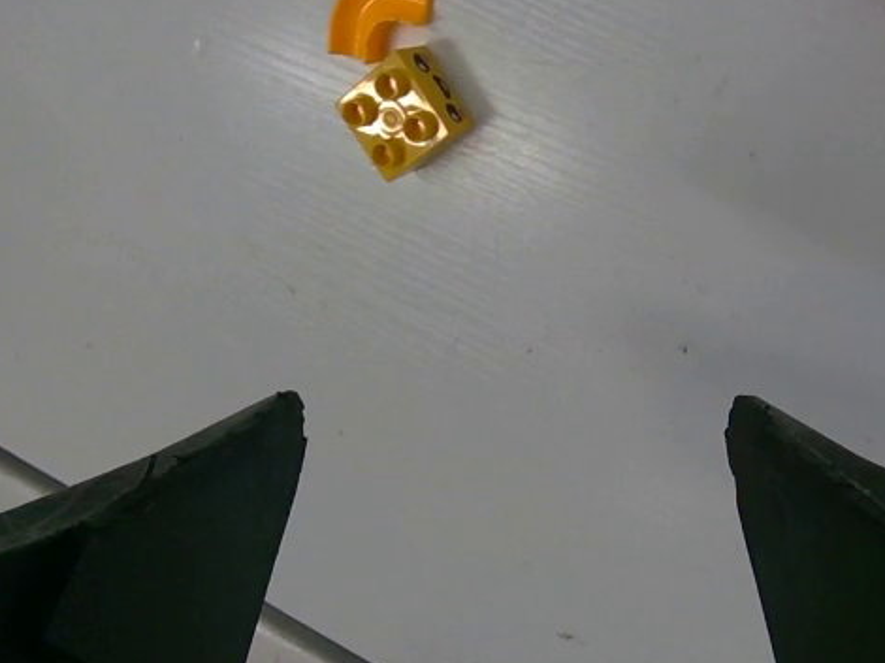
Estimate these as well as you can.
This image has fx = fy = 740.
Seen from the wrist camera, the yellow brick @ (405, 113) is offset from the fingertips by 3.9 cm left.
